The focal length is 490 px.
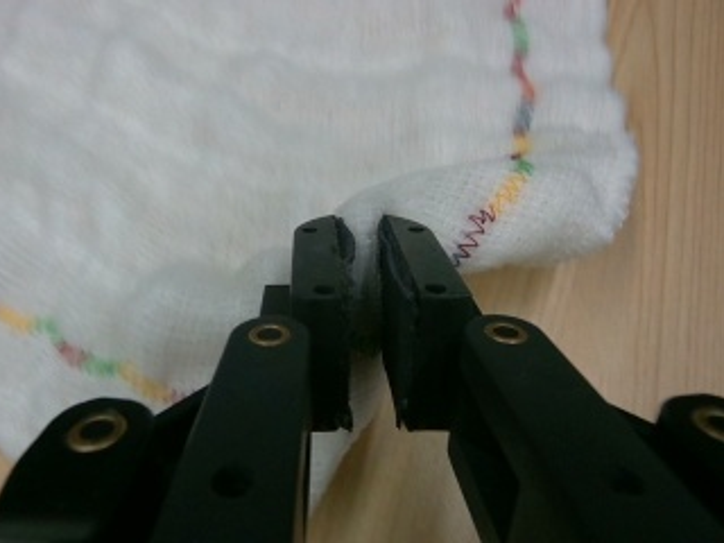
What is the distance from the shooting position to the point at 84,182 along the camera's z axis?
0.477ft

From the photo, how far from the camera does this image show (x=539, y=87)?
154 millimetres

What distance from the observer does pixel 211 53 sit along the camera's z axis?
0.536 feet

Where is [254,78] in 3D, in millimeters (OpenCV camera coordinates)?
(-35, -63, 158)

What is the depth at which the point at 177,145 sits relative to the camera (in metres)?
0.149

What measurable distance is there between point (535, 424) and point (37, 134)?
170 mm

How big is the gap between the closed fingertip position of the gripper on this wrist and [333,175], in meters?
0.042

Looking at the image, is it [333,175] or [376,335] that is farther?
[333,175]

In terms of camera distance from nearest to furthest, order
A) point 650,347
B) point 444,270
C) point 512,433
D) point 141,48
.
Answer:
point 512,433 → point 444,270 → point 650,347 → point 141,48

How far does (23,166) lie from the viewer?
0.485 ft

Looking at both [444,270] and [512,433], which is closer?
[512,433]

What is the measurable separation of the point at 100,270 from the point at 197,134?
0.167 feet

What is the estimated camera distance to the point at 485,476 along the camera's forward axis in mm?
72

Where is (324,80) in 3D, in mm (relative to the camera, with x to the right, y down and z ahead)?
(-12, -61, 157)

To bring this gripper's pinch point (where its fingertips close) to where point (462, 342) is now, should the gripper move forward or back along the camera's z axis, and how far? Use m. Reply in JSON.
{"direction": "back", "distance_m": 0.032}

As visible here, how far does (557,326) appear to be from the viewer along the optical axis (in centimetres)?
12.7

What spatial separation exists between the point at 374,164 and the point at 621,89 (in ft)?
0.273

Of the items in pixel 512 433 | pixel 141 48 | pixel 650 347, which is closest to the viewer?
pixel 512 433

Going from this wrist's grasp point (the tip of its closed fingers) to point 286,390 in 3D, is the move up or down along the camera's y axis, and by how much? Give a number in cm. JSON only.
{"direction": "down", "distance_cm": 2.0}

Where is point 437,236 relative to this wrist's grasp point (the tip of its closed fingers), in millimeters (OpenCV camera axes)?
(20, -3, 2)

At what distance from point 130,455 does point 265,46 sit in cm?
14.6

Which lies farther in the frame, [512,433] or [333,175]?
[333,175]

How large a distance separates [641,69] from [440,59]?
0.064 meters

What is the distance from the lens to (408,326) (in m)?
0.084

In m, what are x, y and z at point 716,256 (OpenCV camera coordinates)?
(0.093, -0.004, 0.135)

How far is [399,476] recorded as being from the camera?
113mm

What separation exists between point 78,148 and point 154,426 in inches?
4.92
